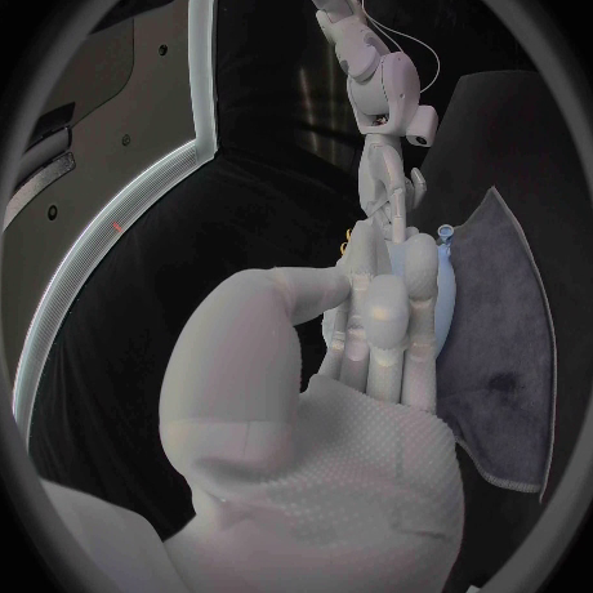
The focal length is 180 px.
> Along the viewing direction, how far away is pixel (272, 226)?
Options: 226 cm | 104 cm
104 cm
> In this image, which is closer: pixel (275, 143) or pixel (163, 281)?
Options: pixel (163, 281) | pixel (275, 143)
pixel (163, 281)
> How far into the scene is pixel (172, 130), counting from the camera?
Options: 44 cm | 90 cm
90 cm
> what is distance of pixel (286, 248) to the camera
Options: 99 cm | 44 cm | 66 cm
99 cm
